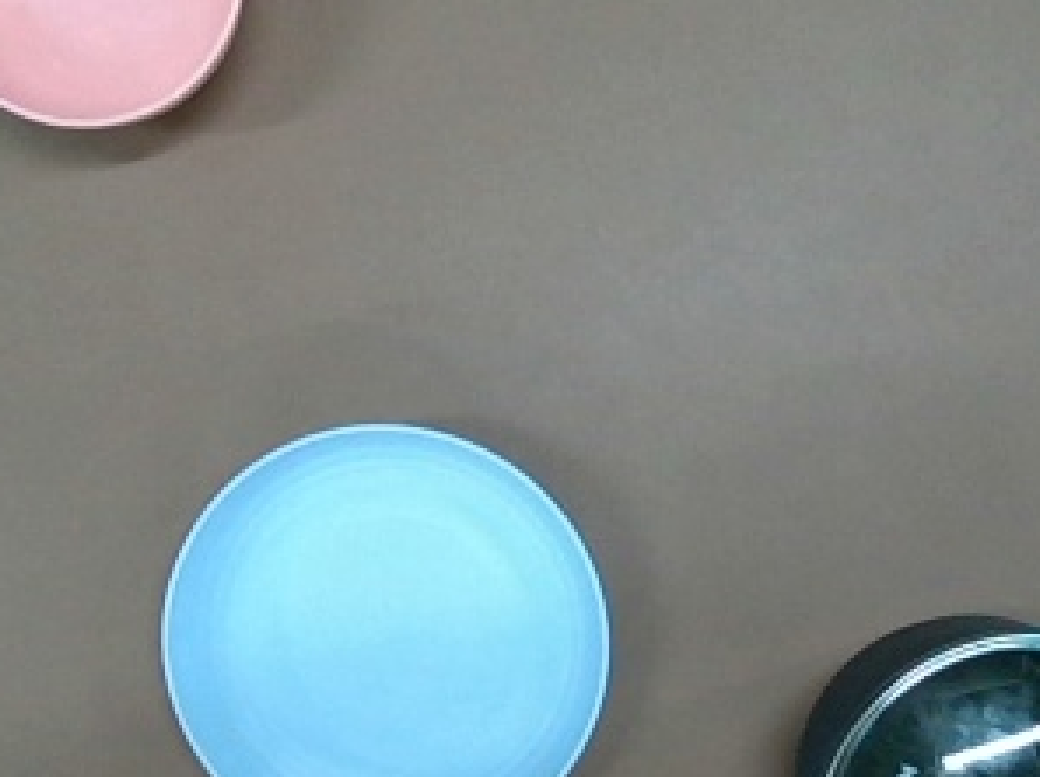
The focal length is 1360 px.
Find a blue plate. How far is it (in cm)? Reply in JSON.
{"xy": [386, 614], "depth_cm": 62.6}
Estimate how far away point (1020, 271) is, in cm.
61.0
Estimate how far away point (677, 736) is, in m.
0.637
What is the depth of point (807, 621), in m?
0.630
